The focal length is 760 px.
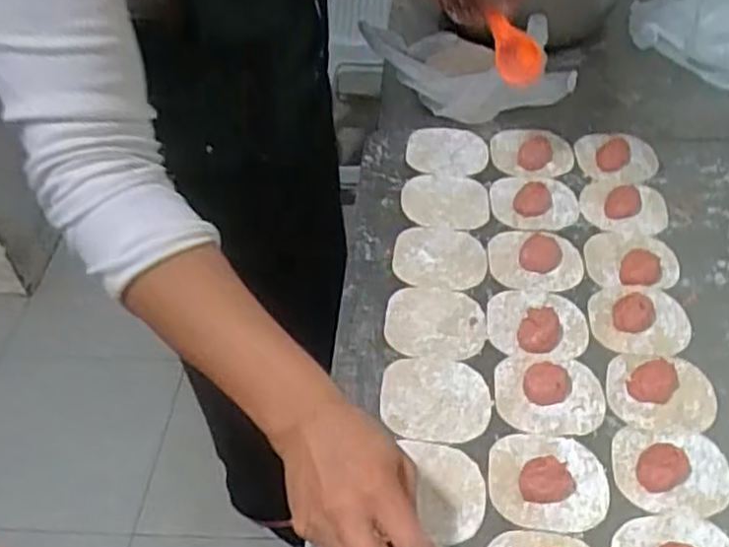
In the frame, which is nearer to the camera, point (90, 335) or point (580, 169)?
point (580, 169)

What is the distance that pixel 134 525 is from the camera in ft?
4.618

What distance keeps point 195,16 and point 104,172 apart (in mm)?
261

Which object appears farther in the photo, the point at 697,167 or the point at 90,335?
the point at 90,335

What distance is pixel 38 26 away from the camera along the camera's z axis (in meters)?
0.488

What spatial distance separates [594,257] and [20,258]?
1.396 metres

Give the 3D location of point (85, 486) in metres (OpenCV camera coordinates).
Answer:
(-0.536, 0.413, 1.500)

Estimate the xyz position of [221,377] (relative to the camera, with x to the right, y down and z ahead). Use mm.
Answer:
(-91, 68, 495)

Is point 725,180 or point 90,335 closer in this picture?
point 725,180

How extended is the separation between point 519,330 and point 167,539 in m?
1.002

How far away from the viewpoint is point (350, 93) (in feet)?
6.855

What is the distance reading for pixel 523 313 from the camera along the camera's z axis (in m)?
0.651

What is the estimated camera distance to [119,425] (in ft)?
5.155

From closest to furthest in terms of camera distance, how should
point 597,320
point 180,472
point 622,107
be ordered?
point 597,320, point 622,107, point 180,472

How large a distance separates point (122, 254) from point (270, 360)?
116 millimetres

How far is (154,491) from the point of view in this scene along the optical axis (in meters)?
1.454

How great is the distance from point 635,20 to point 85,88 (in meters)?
0.717

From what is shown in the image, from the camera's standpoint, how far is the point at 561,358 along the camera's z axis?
61.5 cm

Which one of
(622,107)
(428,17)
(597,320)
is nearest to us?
(597,320)

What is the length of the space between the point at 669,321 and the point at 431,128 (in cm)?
33.7

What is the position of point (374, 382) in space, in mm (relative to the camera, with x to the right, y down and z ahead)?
(9, 90, 616)

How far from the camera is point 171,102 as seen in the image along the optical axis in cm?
73.4

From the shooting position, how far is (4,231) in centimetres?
166.9
